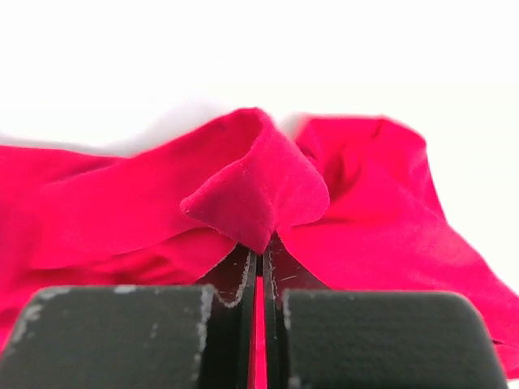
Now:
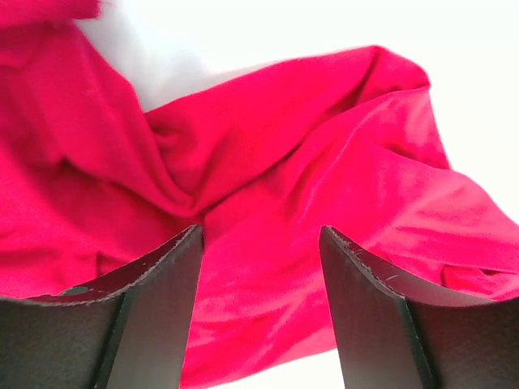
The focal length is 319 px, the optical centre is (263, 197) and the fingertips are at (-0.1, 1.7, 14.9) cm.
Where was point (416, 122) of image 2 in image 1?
[417, 174]
